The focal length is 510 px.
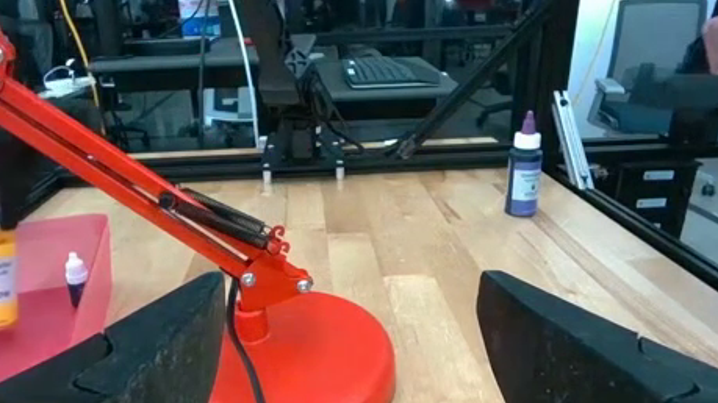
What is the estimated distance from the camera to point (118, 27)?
1.106 metres

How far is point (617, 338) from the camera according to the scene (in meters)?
0.076

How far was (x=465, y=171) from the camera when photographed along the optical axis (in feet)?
2.608

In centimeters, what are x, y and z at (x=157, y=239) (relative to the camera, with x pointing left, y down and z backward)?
(22.8, 4.3, -55.1)

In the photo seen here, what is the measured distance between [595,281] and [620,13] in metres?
3.141

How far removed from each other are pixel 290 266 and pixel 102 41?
103.8 cm

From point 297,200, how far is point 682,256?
1.404 ft

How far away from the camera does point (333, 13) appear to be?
310.7cm

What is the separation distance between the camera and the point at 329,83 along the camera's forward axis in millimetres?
1186

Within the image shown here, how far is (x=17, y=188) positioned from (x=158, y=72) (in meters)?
0.951

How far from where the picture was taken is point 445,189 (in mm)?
716

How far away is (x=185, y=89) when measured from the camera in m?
1.245

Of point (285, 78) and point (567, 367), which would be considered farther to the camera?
point (285, 78)

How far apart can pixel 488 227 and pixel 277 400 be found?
1.223ft

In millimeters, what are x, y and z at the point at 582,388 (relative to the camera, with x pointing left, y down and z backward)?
(-31, 27, -75)

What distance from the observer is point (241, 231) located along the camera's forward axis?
0.301 meters

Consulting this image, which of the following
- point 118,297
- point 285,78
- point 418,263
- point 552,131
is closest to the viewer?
point 118,297

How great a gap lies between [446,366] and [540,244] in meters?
0.239

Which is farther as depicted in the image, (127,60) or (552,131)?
(127,60)

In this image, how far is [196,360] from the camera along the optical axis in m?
0.083

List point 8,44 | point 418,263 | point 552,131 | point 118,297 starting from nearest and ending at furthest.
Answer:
point 8,44 → point 118,297 → point 418,263 → point 552,131

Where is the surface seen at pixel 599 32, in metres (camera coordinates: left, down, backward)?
(-1.452, -1.032, -3.215)

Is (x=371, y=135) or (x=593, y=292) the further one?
(x=371, y=135)
